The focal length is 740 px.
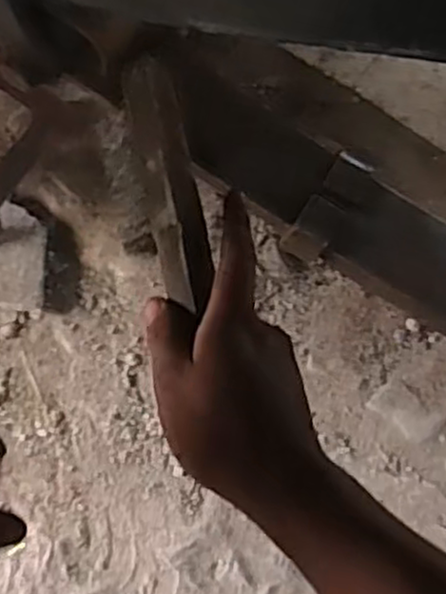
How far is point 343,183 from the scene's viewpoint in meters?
0.500

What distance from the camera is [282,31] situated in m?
0.801

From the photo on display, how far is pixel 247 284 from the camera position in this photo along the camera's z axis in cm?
39.1

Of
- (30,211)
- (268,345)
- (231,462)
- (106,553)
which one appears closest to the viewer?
(231,462)

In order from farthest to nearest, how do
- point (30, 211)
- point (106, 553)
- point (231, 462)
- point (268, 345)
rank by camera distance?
point (30, 211), point (106, 553), point (268, 345), point (231, 462)

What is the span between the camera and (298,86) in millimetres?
796

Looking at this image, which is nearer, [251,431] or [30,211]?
[251,431]

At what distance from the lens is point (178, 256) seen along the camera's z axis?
408mm

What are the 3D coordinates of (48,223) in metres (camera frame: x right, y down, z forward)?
(-0.179, -0.075, 0.770)

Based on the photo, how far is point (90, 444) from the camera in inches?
28.18

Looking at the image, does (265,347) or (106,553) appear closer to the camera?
(265,347)

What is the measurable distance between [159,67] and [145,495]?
414mm

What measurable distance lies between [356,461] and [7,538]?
1.376ft

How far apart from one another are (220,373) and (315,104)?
0.509m

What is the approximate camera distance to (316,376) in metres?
0.709

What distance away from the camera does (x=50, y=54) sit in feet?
1.344

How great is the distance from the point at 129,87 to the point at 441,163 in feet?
1.460

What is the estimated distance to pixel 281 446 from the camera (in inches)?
13.37

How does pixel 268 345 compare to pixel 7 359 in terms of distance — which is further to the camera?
pixel 7 359

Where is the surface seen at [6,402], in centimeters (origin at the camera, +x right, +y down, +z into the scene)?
(-21.0, 10.2, 72.6)

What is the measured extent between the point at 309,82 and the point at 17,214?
337mm

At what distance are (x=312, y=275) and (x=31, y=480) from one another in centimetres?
33.5

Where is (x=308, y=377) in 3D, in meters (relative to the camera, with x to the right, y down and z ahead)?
(0.082, 0.077, 0.711)
